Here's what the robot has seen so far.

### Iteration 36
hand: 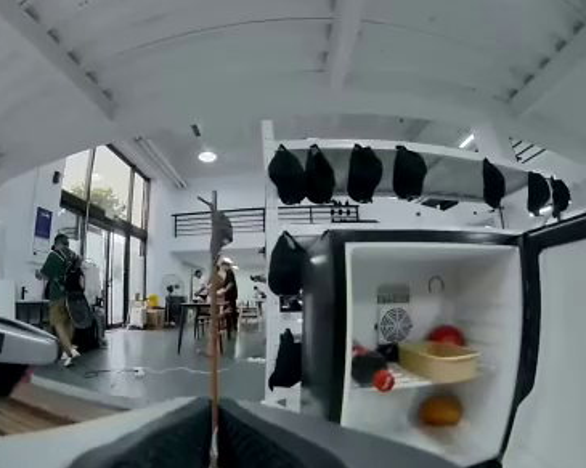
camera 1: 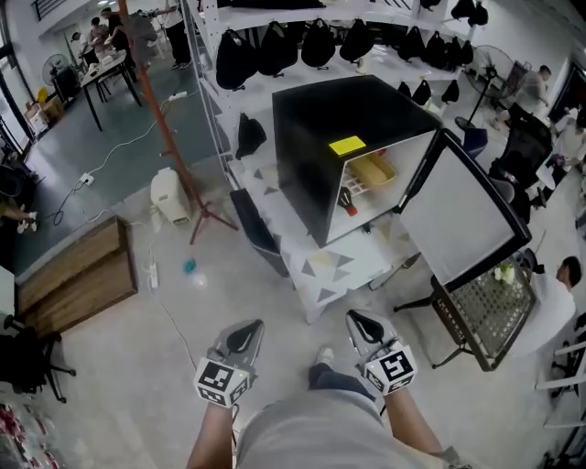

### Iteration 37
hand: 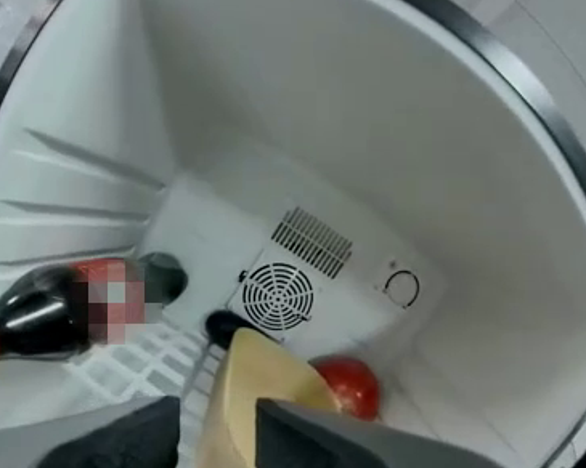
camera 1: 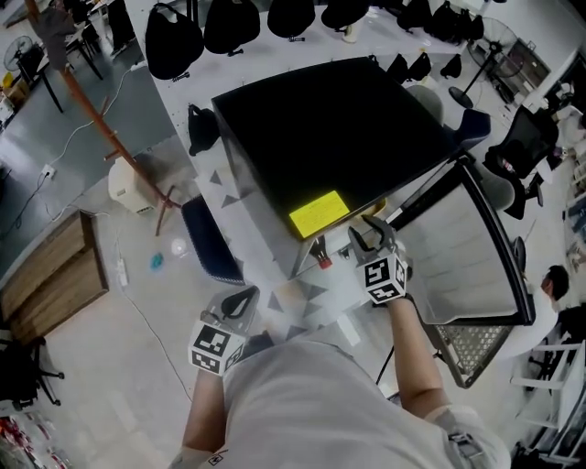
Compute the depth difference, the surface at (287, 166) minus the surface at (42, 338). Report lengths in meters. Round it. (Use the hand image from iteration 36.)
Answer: By about 0.9 m.

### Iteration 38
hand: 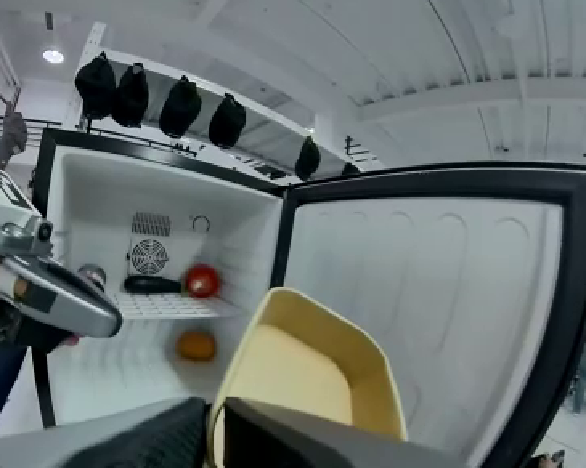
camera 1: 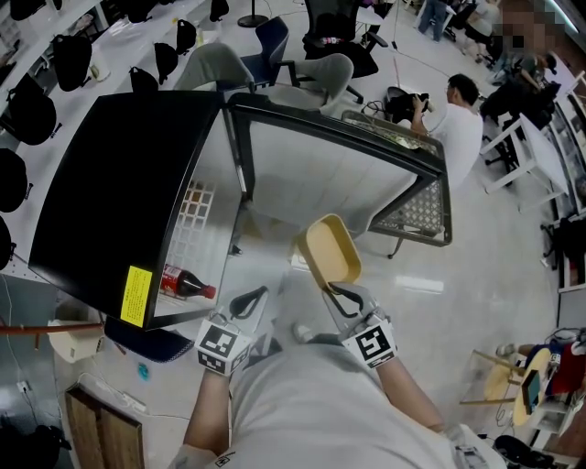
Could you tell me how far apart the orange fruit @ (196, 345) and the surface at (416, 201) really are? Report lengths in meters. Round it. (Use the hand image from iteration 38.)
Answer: About 0.5 m apart.
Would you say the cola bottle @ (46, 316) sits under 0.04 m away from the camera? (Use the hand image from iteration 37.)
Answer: no
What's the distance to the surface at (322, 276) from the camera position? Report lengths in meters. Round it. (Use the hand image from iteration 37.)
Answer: The surface at (322, 276) sits about 0.3 m away.
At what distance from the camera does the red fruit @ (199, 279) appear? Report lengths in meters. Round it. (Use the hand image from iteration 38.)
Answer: 0.5 m or so.
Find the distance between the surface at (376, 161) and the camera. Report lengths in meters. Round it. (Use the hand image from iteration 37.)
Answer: 0.2 m or so.
